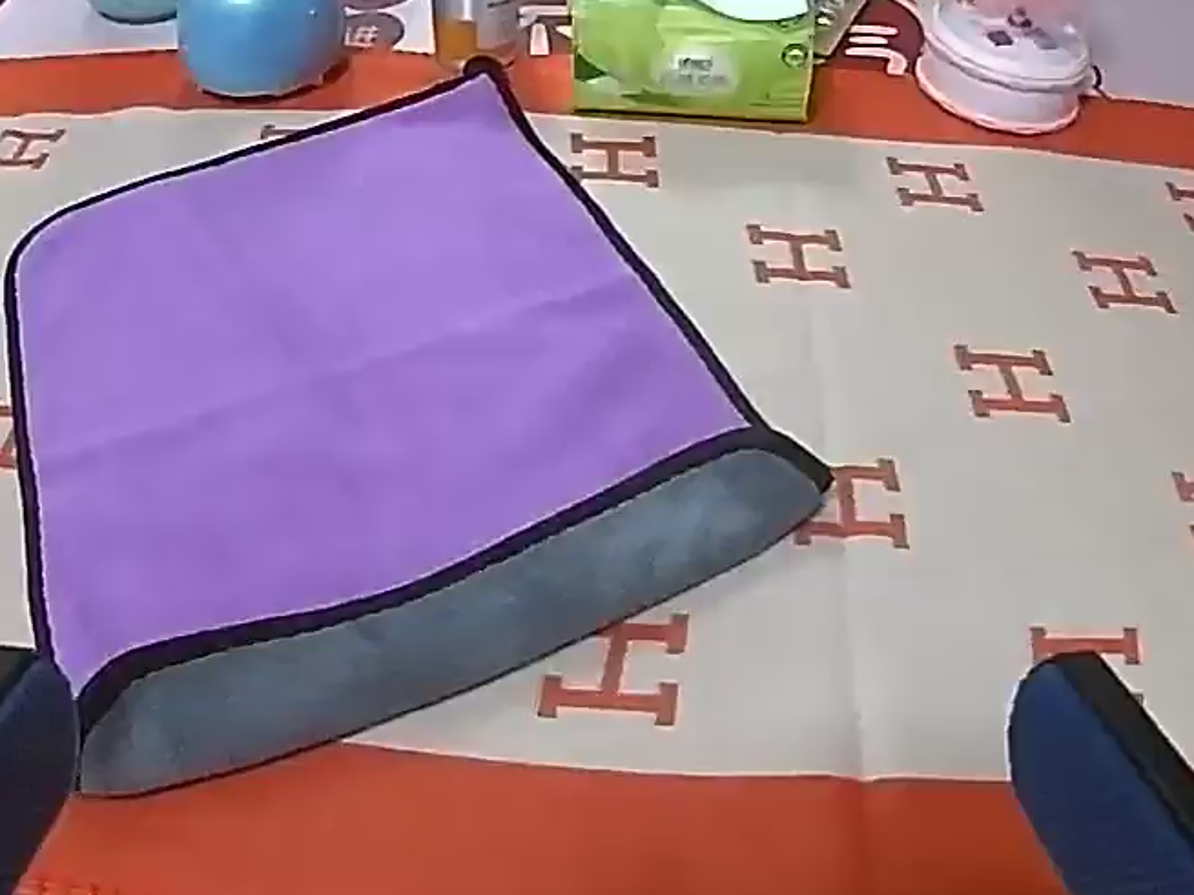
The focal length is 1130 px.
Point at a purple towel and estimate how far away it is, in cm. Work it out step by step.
Location: (360, 418)
Edges: (28, 532), (676, 307)
Span in pixels = √((676 − 28)² + (532 − 307)²) = 686 px
Physical span ≈ 29.3 cm
Depth = focal length × physical span / span in pixels = 1130 × 29.3 / 686 = 48.3 cm
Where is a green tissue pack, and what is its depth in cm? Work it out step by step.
Location: (664, 31)
Edges: (571, 28), (815, 40)
Span in pixels = √((815 − 571)² + (40 − 28)²) = 244 px
Physical span ≈ 13.2 cm
Depth = focal length × physical span / span in pixels = 1130 × 13.2 / 244 = 61.1 cm
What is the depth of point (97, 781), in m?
0.326
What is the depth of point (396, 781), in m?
0.345
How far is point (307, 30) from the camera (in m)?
0.627
